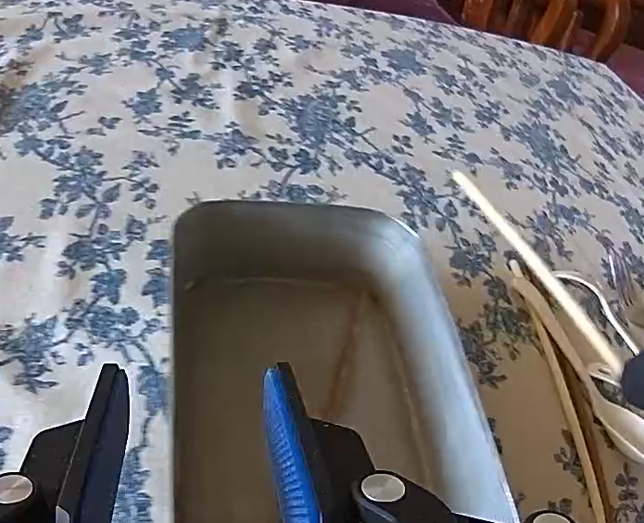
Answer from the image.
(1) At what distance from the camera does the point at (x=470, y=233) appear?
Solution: 39 centimeters.
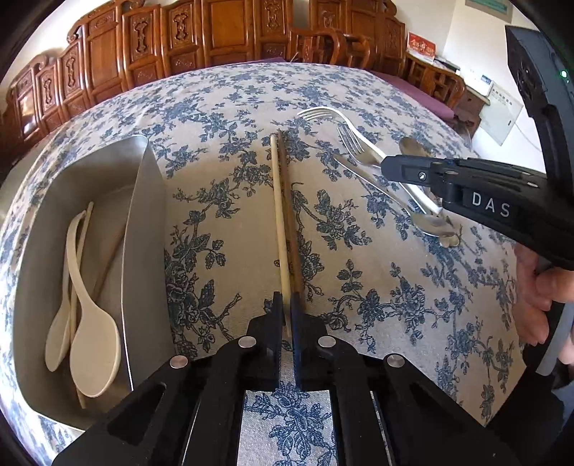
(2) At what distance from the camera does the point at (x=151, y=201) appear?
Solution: 13 centimeters.
